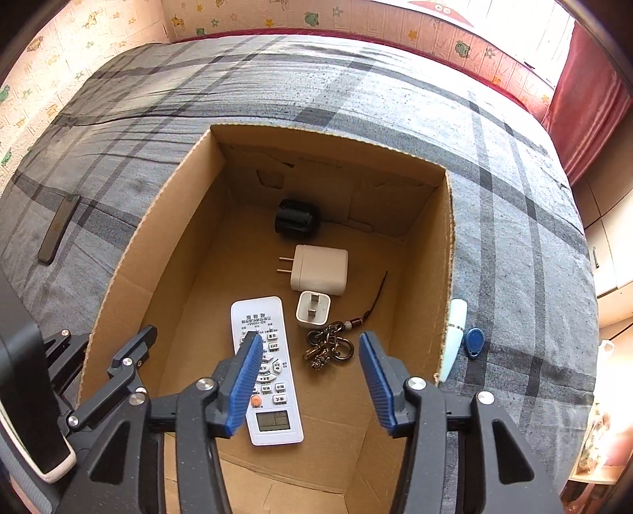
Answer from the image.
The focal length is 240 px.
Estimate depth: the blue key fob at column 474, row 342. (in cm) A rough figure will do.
Approximately 22 centimeters.
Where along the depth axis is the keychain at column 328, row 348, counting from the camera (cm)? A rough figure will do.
It's 21 centimeters away.
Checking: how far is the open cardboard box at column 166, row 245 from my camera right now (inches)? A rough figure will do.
7 inches from the camera.
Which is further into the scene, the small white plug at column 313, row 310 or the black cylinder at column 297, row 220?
Farther: the black cylinder
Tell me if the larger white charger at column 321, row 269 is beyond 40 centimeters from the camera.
no
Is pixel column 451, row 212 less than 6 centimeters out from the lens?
no
